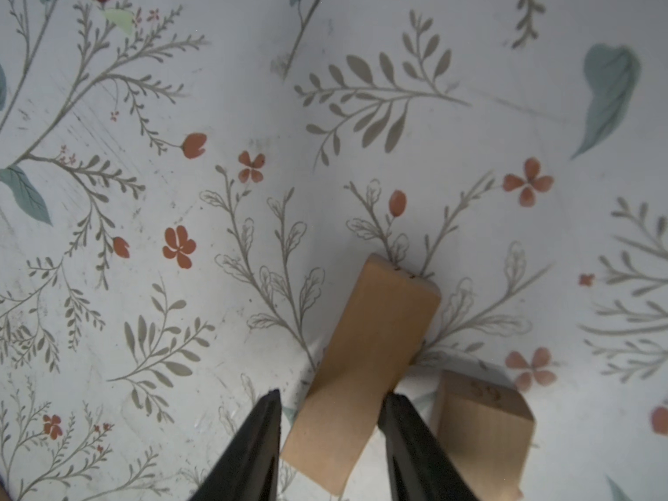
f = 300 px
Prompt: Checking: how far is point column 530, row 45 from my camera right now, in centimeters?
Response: about 8.3 centimeters

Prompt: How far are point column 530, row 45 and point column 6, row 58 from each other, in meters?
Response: about 0.220 meters

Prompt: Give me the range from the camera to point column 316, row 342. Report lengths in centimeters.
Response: about 11.4 centimeters

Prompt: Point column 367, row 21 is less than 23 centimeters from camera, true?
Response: yes

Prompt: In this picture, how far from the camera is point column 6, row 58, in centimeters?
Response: about 13.8 centimeters

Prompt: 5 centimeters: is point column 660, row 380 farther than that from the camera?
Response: yes

